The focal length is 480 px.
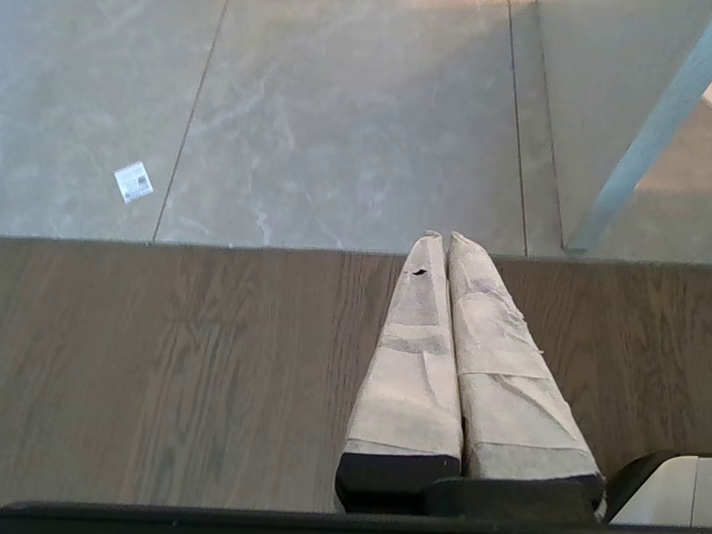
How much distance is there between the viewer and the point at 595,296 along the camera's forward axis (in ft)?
2.438

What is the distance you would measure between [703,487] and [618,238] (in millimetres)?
480

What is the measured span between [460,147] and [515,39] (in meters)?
0.325

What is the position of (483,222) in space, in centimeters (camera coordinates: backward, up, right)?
(-82.0, 7.8, 22.2)

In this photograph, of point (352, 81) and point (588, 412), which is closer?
point (588, 412)

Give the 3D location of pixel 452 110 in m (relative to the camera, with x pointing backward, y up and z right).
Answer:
(-0.940, 0.308, 0.191)

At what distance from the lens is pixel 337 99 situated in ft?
3.196

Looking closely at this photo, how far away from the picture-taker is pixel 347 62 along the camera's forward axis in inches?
40.10

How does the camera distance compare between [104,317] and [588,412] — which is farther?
[104,317]

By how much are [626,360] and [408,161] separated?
1.645 ft

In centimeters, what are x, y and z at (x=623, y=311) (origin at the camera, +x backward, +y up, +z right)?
(-72.8, -7.1, 42.5)

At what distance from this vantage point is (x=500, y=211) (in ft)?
2.711

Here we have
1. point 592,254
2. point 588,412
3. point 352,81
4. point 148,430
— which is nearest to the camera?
point 588,412

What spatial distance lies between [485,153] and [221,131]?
1.667ft

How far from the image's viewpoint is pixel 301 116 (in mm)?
962

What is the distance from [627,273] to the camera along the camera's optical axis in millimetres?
753

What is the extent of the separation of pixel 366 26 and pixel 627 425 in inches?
36.88

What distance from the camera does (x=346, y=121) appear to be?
946mm

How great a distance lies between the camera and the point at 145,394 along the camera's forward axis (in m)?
0.740

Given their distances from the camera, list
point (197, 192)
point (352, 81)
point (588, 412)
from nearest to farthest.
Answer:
point (588, 412) < point (197, 192) < point (352, 81)

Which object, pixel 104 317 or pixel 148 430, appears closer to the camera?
pixel 148 430

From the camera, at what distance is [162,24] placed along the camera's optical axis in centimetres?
111.0

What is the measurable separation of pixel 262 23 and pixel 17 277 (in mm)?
706
